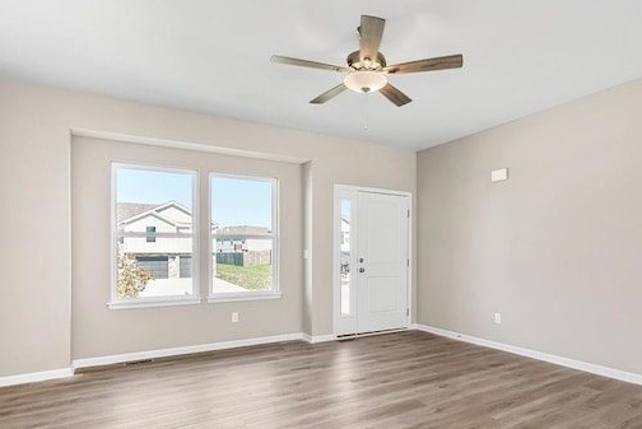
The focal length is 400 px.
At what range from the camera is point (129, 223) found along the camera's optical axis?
4649 millimetres

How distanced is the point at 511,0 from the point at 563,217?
8.45 feet

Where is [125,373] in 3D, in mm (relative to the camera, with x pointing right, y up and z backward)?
(-1930, -1580, -4042)

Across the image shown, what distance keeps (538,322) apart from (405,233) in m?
2.29

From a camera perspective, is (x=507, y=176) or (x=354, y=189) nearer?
(x=507, y=176)

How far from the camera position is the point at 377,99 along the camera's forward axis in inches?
166

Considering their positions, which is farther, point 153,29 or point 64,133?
point 64,133

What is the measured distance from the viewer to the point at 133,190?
4682 mm

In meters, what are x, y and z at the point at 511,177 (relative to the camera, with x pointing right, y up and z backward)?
(2.31, 0.45, -4.79)

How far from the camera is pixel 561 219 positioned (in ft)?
13.8

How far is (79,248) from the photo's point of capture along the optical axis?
4.35 metres

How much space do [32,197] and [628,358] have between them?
18.8 ft

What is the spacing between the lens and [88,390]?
3.59 meters

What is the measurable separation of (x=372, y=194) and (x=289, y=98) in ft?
7.18

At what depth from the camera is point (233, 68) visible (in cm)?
354

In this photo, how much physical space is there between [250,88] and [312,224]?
2062 mm

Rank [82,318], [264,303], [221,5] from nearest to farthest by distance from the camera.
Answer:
[221,5], [82,318], [264,303]

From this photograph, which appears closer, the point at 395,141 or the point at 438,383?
the point at 438,383

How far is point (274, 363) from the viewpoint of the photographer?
433 cm

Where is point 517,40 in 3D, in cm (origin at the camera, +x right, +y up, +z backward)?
(147, 130, -297)

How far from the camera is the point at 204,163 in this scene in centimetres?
504

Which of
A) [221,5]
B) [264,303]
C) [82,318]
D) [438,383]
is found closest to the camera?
[221,5]

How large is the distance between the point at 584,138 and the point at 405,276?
3052 millimetres
